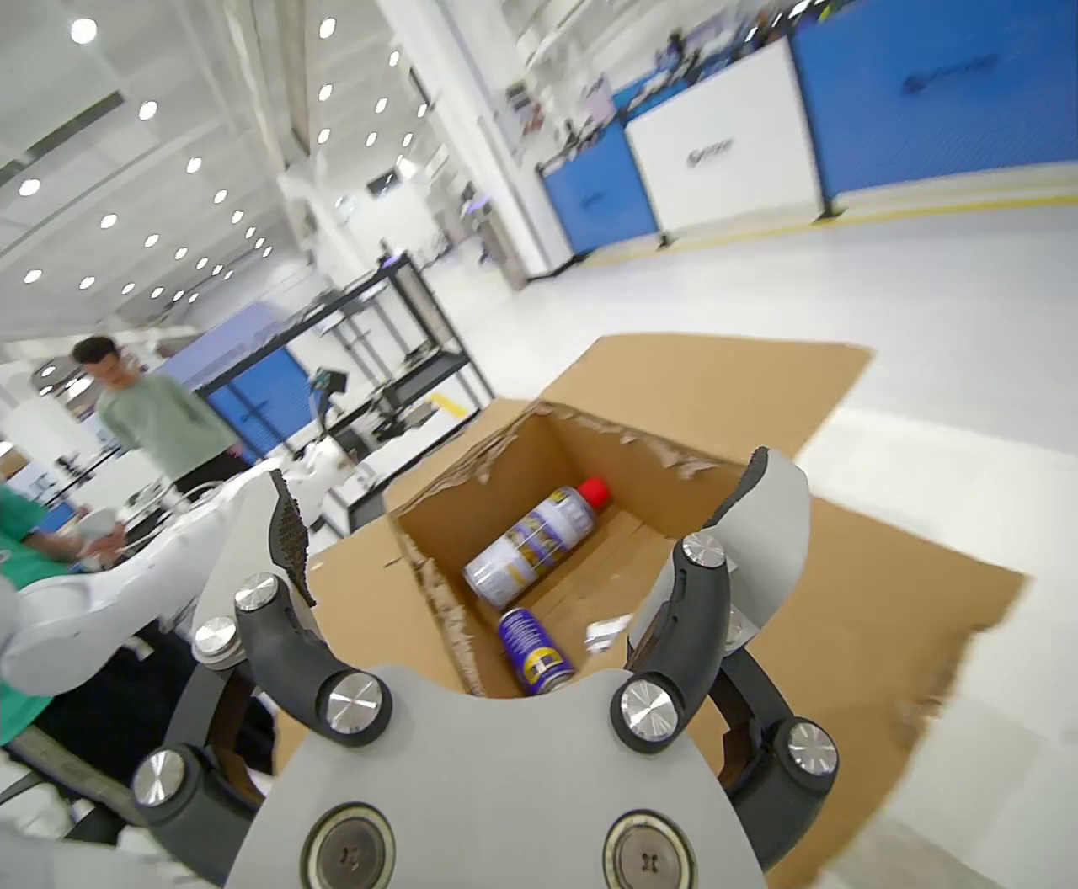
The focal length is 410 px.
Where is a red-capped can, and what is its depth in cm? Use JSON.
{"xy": [535, 542], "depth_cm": 46.7}
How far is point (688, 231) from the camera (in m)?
3.443
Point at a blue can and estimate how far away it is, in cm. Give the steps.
Pixel: (535, 652)
Opposite edges: (511, 665), (550, 636)
Span in pixels = √((550 - 511)² + (665 - 636)²) = 49 px
Physical span ≈ 4.4 cm
Depth = focal length × physical span / span in pixels = 410 × 4.4 / 49 = 36.8 cm
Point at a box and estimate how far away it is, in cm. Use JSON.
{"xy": [854, 629], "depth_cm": 17.5}
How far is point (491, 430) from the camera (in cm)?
54.1
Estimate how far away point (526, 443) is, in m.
0.509
